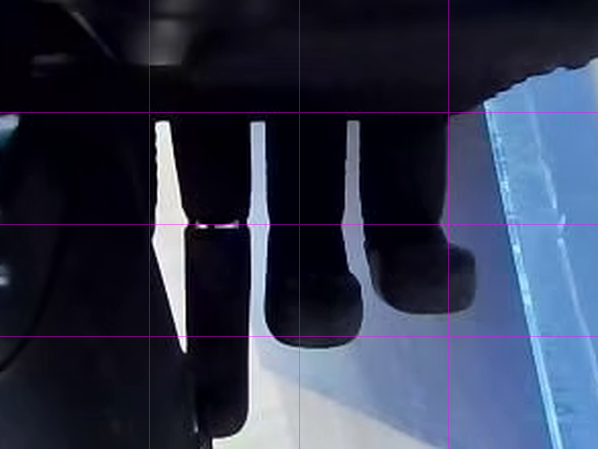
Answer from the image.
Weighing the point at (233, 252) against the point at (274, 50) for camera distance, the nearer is the point at (274, 50).
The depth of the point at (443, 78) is 3 inches.
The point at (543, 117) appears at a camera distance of 7 inches.
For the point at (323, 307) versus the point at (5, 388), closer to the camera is the point at (5, 388).
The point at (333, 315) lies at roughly 5 inches from the camera.
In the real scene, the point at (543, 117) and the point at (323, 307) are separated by 3 inches, point to point.
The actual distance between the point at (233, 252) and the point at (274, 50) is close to 3 inches.
